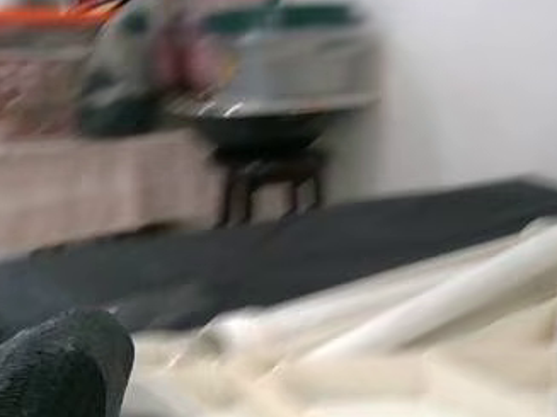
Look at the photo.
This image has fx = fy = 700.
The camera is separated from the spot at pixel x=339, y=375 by 505mm.
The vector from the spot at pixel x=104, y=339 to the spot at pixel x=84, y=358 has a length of 9mm.
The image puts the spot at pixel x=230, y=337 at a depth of 528mm.
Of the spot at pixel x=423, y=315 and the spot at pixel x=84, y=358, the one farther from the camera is the spot at pixel x=423, y=315.
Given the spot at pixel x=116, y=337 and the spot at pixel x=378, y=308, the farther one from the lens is the spot at pixel x=378, y=308.
